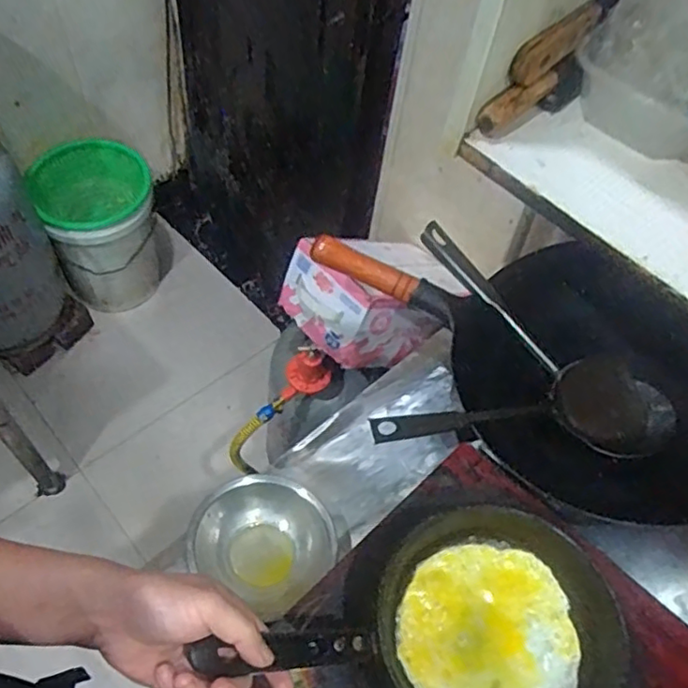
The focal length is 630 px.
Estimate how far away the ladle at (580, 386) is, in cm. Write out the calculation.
Endpoints: (421, 233), (668, 439)
True size ≈ 38.2 cm
Size in the image = sqrt((668 - 421)^2 + (439 - 233)^2) = 322 px
Distance from the camera = focal length * true size / size in the image = 630 * 38.2 / 322 = 74.7 cm
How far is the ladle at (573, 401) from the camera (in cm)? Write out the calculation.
Endpoints: (373, 418), (670, 436)
True size ≈ 33.3 cm
Size in the image = sqrt((670 - 373)^2 + (436 - 418)^2) = 298 px
Distance from the camera = focal length * true size / size in the image = 630 * 33.3 / 298 = 70.4 cm
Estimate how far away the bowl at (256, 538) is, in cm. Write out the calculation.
Endpoints: (206, 498), (318, 583)
True size ≈ 15.5 cm
Size in the image = sqrt((318 - 206)^2 + (583 - 498)^2) = 141 px
Distance from the camera = focal length * true size / size in the image = 630 * 15.5 / 141 = 69.3 cm
